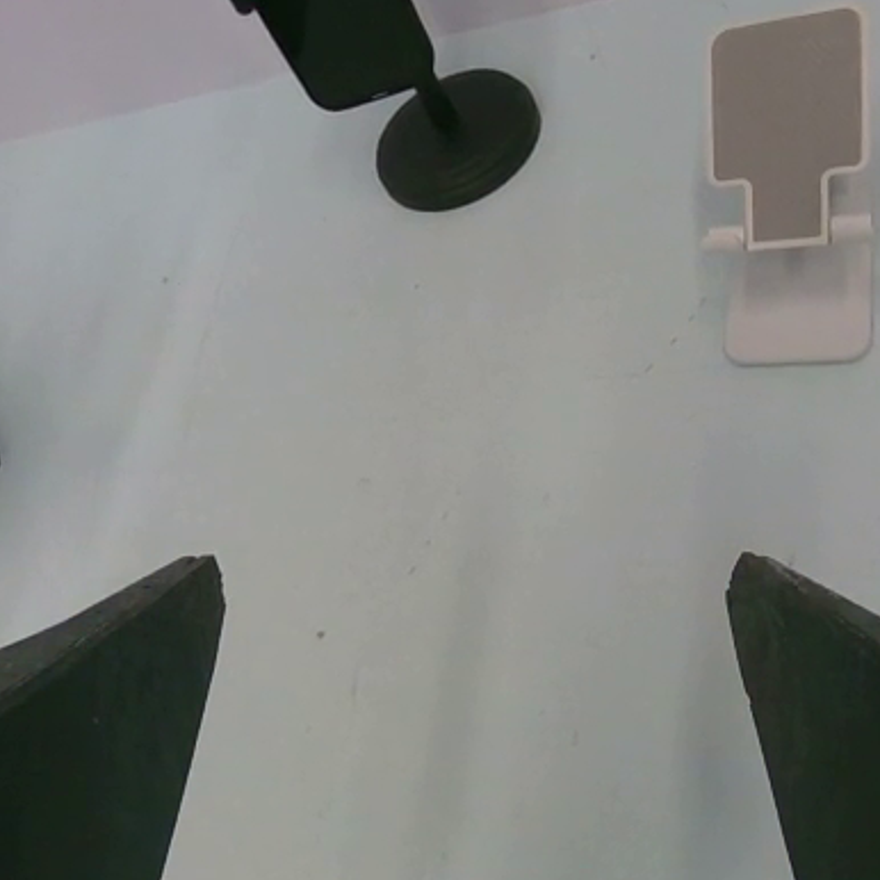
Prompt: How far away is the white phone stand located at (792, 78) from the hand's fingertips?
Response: 12.3 inches.

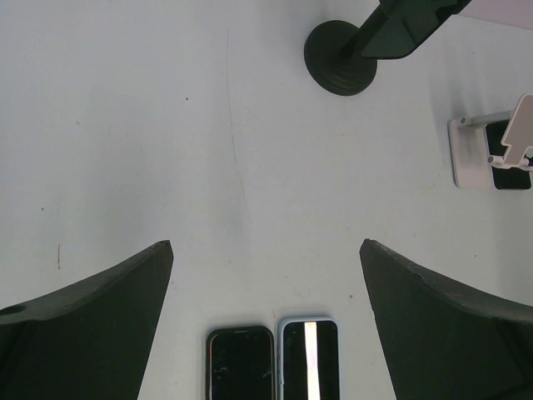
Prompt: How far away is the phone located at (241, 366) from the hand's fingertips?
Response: 10.3 inches.

